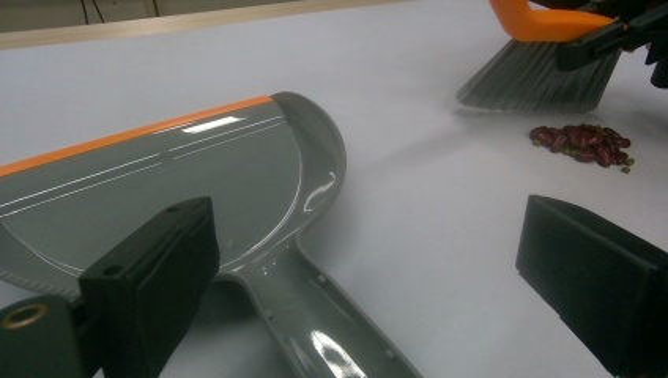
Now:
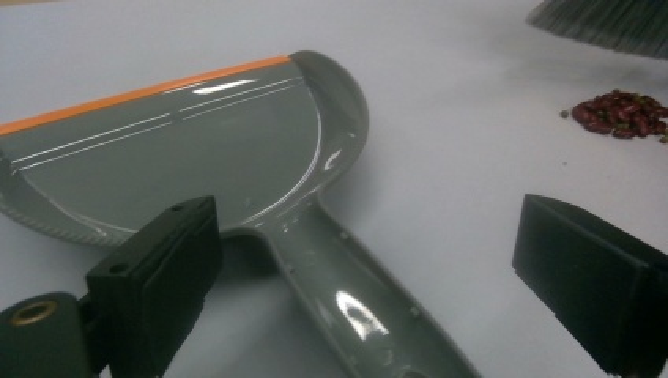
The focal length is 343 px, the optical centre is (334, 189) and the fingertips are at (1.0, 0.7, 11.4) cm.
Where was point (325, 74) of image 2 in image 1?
[305, 113]
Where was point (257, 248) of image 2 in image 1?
[236, 293]
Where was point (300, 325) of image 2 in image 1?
[279, 371]
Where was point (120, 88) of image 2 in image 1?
[110, 129]
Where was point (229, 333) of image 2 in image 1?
out of view
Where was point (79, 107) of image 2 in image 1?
[67, 150]
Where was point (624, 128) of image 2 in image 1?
[589, 158]
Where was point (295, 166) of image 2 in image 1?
[276, 207]
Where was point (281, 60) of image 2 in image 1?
[264, 100]
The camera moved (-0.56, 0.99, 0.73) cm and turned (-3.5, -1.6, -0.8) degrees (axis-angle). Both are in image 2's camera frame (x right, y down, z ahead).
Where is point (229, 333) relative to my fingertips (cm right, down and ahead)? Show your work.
Match in image 1: out of view, so can't triangulate
Depth ≈ 12.9 cm
Right of the camera = (x − centre x) × depth / focal length = (229 − 334) × 12.9 / 343 = -3.9 cm
Down from the camera = (y − centre y) × depth / focal length = (333 − 189) × 12.9 / 343 = 5.4 cm
From the fingertips = (right, down, depth) − fingertips = (-3.9, 5.4, 12.9) − (1.0, 0.7, 11.4) = (-4.9, 4.7, 1.5) cm
Would the fingertips close on that exact spot? no
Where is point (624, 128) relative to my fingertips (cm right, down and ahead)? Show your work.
Match in image 1: (589, 158)
Lens distortion: small, but the shift is too small to rely on once the turn is undone
Depth ≈ 24.0 cm
Right of the camera ≈ 20.6 cm
Down from the camera ≈ -4.3 cm
From the fingertips = (right, down, depth) − fingertips = (20.6, -4.3, 24.0) − (1.0, 0.7, 11.4) = (19.6, -5.0, 12.6) cm
Would the fingertips close on that exact spot? no
